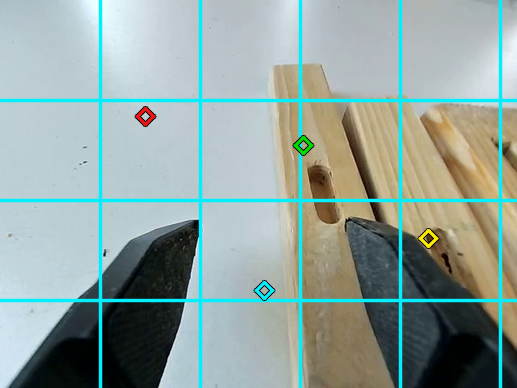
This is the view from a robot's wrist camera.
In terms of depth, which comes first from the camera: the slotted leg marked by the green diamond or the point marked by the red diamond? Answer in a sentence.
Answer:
The nearer to the camera, of the slotted leg marked by the green diamond and the point marked by the red diamond, is the slotted leg marked by the green diamond.
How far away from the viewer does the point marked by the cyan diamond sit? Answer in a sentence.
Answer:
From the look of it, the point marked by the cyan diamond is 3.9 in from the camera.
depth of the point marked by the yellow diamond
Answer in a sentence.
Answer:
From where the picture was taken, the point marked by the yellow diamond is about 4.2 in away.
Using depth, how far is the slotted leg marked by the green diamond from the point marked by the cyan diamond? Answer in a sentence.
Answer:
The slotted leg marked by the green diamond and the point marked by the cyan diamond are 2.9 in apart.
